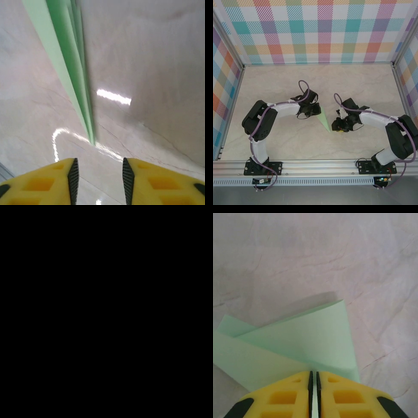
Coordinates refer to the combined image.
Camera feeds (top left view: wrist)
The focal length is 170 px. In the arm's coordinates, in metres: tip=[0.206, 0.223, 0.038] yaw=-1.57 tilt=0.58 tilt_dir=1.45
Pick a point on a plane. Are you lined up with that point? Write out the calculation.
Plane: pixel (70, 64)
Spot straight below the gripper: (123, 140)
Gap right in the image ≈ -0.039 m
Gap up in the image ≈ 0.049 m
Image right, in the arm's axes = (cos(yaw), sin(yaw)) = (cos(-1.57), sin(-1.57)) = (0.001, -1.000)
Image up, in the arm's axes = (-sin(yaw), cos(yaw)) = (1.000, 0.001)
Move = gap right · image right + gap up · image up = -0.039 · (0.001, -1.000) + 0.049 · (1.000, 0.001) = (0.049, 0.039) m
Goal = tip + move = (0.206, 0.223) + (0.049, 0.039) = (0.255, 0.262) m
Distance to move = √(0.049² + 0.039²) = 0.063 m
Lined up (within 0.02 m)? 0.063 ≥ 0.02, so no
